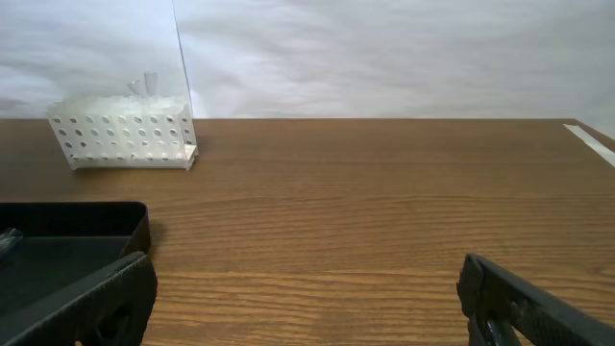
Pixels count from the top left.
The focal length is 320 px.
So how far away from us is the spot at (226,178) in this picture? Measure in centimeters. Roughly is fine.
I'd estimate 45cm.
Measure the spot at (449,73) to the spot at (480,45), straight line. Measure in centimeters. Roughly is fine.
They're about 7cm apart.
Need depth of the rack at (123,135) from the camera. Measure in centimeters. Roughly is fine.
Roughly 45cm.
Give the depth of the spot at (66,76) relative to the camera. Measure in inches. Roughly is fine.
Roughly 23in from the viewpoint.
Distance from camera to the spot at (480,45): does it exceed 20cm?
Yes.
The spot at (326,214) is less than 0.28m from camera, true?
No.
